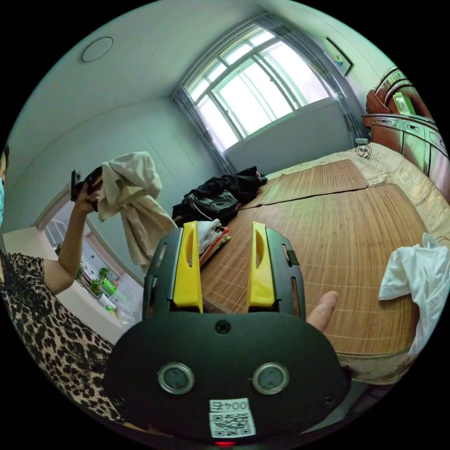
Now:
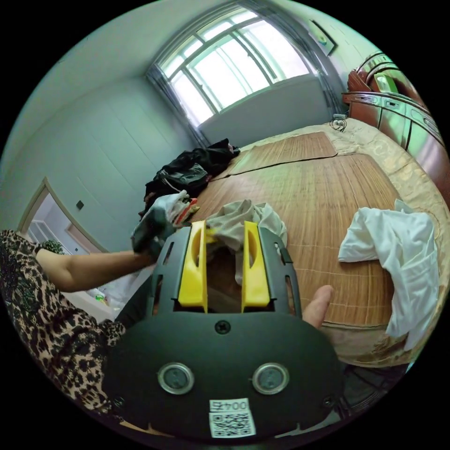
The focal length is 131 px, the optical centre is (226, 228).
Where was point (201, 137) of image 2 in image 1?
[226, 162]
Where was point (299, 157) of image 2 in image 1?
[332, 189]
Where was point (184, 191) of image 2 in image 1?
[217, 220]
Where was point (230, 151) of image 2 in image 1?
[258, 179]
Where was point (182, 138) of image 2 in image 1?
[208, 162]
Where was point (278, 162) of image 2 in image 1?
[312, 194]
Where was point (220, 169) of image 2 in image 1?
[249, 198]
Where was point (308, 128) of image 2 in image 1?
[334, 156]
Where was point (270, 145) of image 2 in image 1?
[298, 174]
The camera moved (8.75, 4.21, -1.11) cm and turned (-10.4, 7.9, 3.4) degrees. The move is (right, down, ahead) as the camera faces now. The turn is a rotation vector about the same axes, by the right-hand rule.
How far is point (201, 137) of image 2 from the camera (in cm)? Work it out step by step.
In image 1: (226, 162)
Lens distortion: too large to triangulate
Depth by eye ≈ 223.9 cm
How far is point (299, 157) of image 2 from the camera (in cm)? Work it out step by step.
In image 1: (332, 189)
Lens distortion: too large to triangulate
Depth by eye ≈ 62.5 cm
